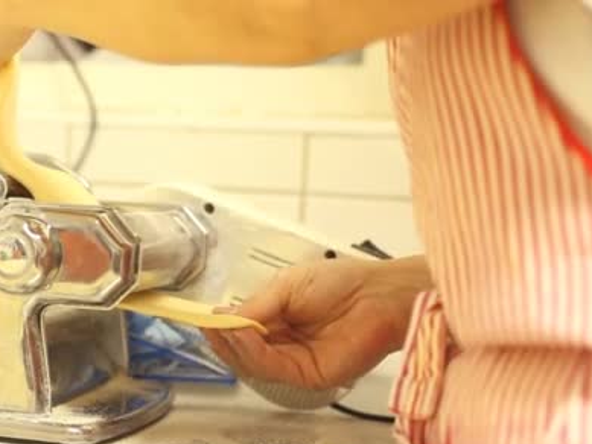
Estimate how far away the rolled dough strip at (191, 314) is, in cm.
66.3
